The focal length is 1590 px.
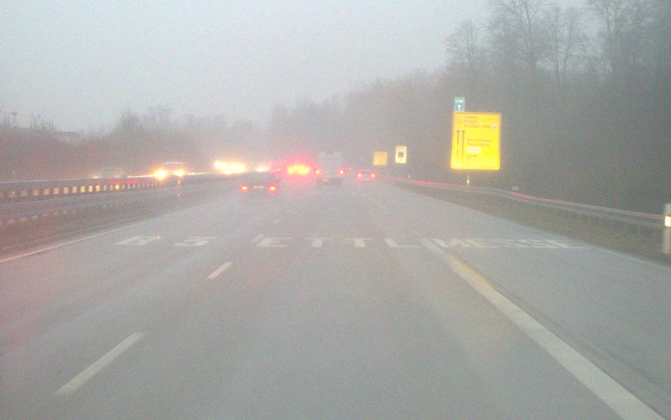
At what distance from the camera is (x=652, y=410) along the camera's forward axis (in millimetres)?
9989

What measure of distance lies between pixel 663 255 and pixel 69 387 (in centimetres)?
2018

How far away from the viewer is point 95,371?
11.9 metres

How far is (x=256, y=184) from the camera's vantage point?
68902mm

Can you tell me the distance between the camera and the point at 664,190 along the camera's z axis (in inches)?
1173

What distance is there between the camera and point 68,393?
36.0 feet

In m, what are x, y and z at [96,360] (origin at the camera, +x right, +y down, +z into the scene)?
(-1.80, 1.13, 12.05)

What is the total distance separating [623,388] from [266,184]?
5831 cm

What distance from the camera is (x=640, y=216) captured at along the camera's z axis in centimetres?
2979

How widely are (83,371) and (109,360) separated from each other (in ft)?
0.97

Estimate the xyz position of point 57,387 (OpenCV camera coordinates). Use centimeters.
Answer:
(-193, 122, 1107)

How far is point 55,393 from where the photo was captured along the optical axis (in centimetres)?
1091

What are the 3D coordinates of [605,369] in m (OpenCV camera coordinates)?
(2.05, 1.20, 12.03)

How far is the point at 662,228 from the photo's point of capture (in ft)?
97.8

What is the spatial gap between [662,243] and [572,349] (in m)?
17.0

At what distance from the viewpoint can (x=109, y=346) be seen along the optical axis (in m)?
13.6
